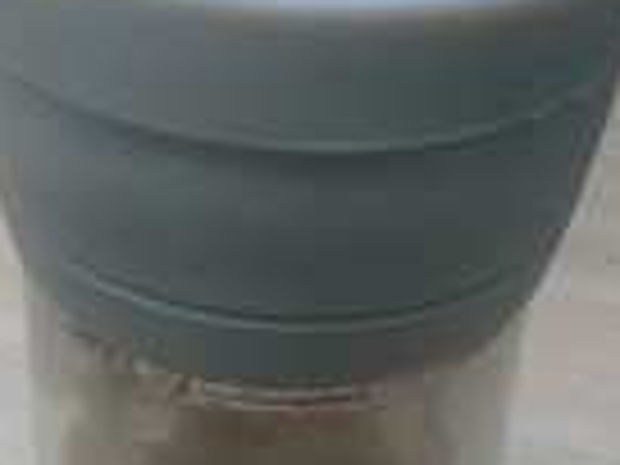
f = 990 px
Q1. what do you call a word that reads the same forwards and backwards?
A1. It's called a palindrome.

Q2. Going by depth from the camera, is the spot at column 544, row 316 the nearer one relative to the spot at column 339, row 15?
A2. Nope

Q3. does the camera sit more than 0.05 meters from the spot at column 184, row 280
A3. Yep

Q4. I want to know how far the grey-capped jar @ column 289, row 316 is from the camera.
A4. About 0.104 meters

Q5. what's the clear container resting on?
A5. It's on a pale, wood-look surface.

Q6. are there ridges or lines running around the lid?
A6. Yes, there are.

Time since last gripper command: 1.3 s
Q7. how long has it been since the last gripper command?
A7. It has been 1.3 s since the last gripper command.

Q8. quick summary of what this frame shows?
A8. A blurry close-up of a clear container with a wide grey top and something brownish inside, on a pale wood-look surface.

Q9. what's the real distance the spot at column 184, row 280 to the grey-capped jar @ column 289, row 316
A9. About 0.012 meters

